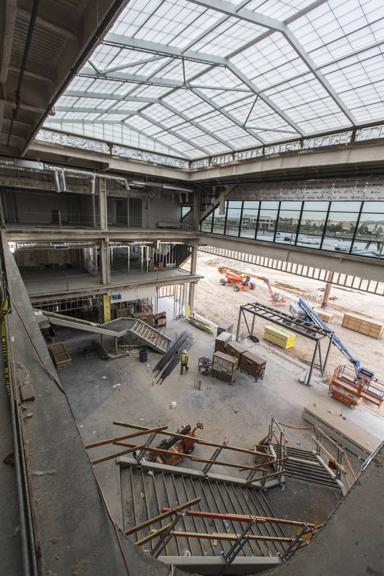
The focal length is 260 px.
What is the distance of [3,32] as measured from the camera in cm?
339

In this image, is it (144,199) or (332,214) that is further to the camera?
(144,199)

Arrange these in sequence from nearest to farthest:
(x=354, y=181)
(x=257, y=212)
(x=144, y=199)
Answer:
(x=354, y=181) → (x=257, y=212) → (x=144, y=199)

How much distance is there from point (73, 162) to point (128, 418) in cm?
1295

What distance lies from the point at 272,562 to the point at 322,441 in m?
6.04

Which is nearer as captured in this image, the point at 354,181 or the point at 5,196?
the point at 354,181

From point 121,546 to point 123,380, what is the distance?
438 inches

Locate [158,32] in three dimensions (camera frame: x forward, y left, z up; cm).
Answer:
(693, 89, 689)

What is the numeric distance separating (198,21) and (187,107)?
4.52 m

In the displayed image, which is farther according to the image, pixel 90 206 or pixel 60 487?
pixel 90 206

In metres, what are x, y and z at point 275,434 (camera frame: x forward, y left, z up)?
(9.31, -3.02, -5.28)

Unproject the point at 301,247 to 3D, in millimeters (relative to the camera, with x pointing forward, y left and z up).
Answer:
(12859, -5490, 2040)

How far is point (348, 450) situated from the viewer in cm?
888

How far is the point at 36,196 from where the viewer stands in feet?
59.7

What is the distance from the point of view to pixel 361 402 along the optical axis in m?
11.9

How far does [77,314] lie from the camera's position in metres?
17.3

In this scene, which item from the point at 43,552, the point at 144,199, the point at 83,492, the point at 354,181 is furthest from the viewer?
the point at 144,199

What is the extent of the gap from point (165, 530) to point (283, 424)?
813cm

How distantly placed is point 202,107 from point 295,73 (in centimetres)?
409

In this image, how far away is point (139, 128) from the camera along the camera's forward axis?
13430mm

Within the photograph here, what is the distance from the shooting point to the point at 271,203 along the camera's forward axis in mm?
14641

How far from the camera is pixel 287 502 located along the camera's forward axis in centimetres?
684

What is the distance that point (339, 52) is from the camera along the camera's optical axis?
6.89 m
